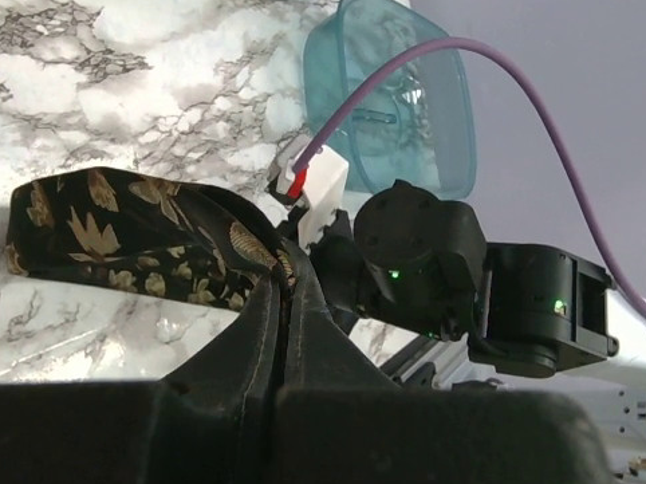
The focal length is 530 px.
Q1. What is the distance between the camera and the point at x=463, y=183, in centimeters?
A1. 79.8 cm

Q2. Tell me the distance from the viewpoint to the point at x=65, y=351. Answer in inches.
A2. 14.4 in

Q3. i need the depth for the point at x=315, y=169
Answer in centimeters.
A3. 36.0 cm

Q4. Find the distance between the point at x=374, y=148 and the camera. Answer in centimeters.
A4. 72.4 cm

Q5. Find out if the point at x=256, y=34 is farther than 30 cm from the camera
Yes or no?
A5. yes

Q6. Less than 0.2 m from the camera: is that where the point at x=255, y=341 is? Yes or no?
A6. yes

